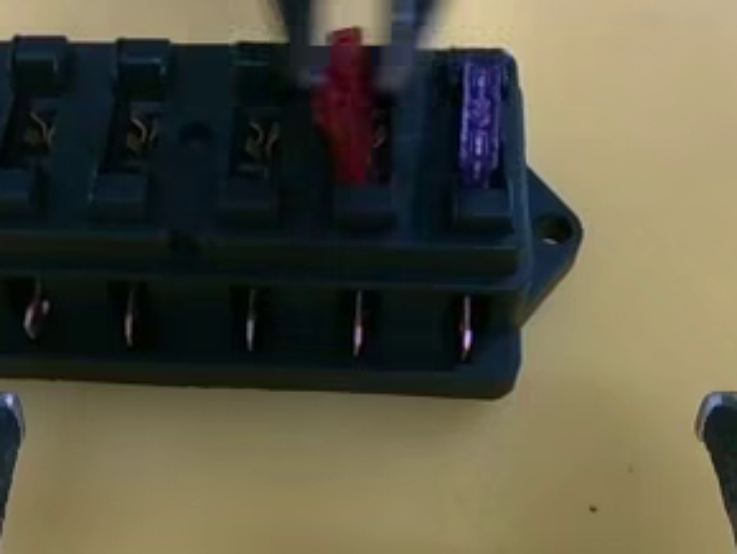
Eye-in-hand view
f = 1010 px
I need to know: is point (351, 222) over 8 cm from the camera? Reply YES or NO.
YES
The purple fuse at (484, 123) is how far from the camera in centimetres? Answer in a sentence.
The picture puts the purple fuse at (484, 123) at a depth of 13.0 cm.
What's the range from the camera to point (486, 153) in centimetres? Tell me briefly.
The distance between the lens and point (486, 153) is 12.8 cm.
How much distance separates the camera from the red fuse at (341, 95) in centimetres? Answer in a sentence.
The camera is separated from the red fuse at (341, 95) by 12.6 cm.
What distance separates the purple fuse at (484, 123) from the black fuse box at (196, 290) in centimetres? Answer in a sentence.
The direct distance between the purple fuse at (484, 123) and the black fuse box at (196, 290) works out to 4.2 cm.
distance from camera to point (217, 255) in centimetres? Tell me briefly.
Point (217, 255) is at a depth of 12.5 cm.
Distance of point (240, 97) relative to the red fuse at (341, 95) in centimetres? Answer in a sentence.
From the red fuse at (341, 95) to point (240, 97) it is 1.6 cm.
Find the distance between the black fuse box at (196, 290) and the camera. Give it in centimetres. Answer in a sentence.
The black fuse box at (196, 290) appears at a camera distance of 12.8 cm.
